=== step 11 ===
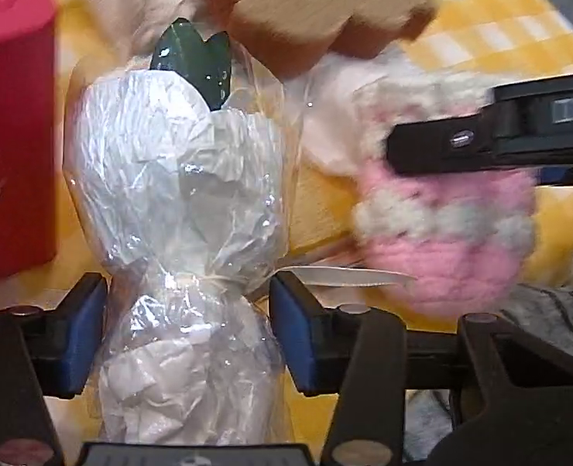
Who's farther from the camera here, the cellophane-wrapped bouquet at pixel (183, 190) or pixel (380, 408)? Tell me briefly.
Probably the cellophane-wrapped bouquet at pixel (183, 190).
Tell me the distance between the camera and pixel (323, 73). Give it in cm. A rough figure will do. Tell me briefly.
28 cm from the camera.
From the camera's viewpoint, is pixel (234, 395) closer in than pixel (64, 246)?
Yep.
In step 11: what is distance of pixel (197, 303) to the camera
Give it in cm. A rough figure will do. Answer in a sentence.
Pixel (197, 303) sits about 13 cm away.
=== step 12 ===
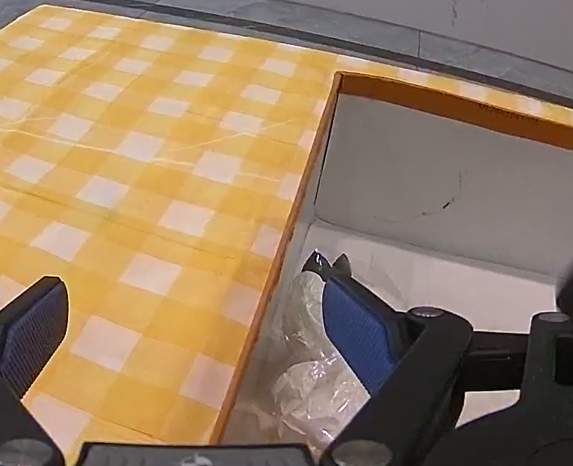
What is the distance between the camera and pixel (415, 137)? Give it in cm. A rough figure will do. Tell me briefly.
About 34 cm.
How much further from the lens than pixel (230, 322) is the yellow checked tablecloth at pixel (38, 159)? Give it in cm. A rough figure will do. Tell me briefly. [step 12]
8 cm, approximately.
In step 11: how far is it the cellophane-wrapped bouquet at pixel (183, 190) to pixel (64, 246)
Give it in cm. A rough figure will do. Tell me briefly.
About 11 cm.
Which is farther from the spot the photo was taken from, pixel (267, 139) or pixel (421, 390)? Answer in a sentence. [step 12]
Pixel (267, 139), it's more distant.
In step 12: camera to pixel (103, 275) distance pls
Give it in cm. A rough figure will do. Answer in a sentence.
I'd say 34 cm.
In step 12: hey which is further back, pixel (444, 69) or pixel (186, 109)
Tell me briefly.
pixel (444, 69)
